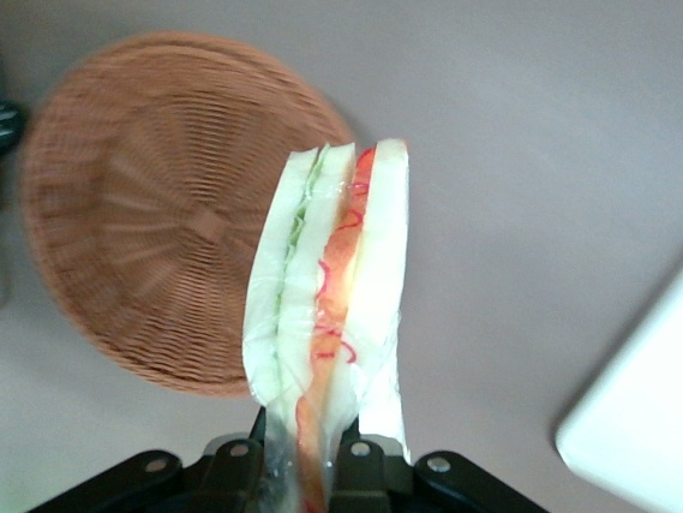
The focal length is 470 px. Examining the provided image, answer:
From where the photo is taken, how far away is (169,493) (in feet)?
0.347

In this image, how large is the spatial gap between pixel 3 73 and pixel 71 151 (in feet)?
0.339

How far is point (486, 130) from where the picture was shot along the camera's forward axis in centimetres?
37.0

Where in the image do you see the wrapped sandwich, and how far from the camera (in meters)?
(328,316), 0.134 meters

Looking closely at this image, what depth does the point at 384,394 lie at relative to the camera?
0.141m

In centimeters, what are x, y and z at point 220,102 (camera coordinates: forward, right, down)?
(38.3, -9.9, -12.6)

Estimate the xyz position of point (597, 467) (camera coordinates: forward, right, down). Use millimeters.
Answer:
(442, 248, 205)

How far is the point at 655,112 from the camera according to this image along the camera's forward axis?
0.351 meters

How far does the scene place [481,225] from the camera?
1.289 ft

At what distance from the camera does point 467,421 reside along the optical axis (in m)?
0.448

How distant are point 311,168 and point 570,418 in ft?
1.280

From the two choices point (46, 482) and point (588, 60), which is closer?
point (588, 60)

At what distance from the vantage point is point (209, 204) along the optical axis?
1.342ft

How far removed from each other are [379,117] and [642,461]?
0.406m

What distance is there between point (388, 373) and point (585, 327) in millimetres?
334

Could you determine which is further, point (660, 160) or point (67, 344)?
point (67, 344)

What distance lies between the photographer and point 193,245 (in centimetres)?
42.3

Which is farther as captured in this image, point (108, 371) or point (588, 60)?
point (108, 371)
